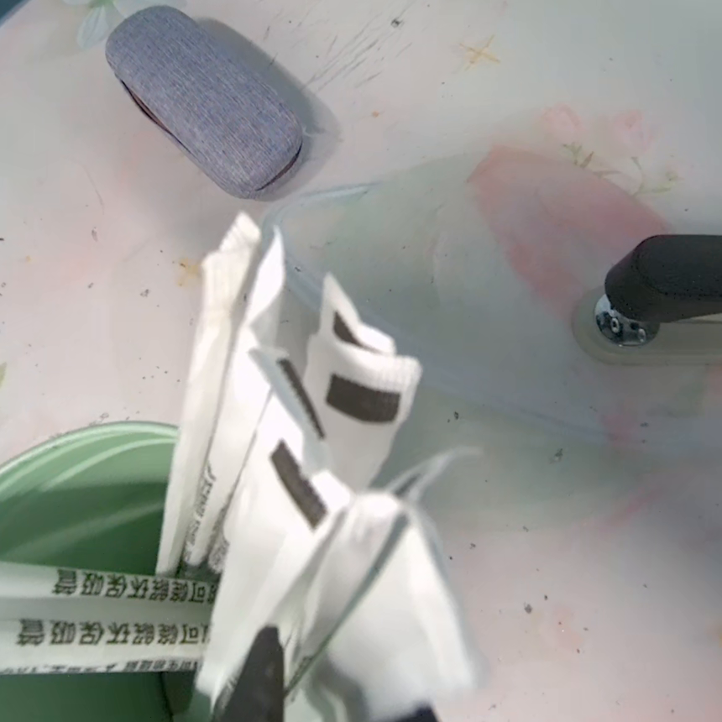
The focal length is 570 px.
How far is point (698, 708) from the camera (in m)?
0.22
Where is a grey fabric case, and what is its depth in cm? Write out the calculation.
Pixel: (221, 111)
Edge pixels: (168, 132), (239, 61)
Span in pixels = sqrt((239 - 168)**2 + (132 - 61)**2) = 100 px
Actual span ~ 5.8 cm
Depth = focal length * actual span / span in pixels = 570 * 5.8 / 100 = 33.1 cm
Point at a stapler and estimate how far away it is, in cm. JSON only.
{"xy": [702, 300], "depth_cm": 21.9}
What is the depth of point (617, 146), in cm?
31.5
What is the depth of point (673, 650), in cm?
22.6
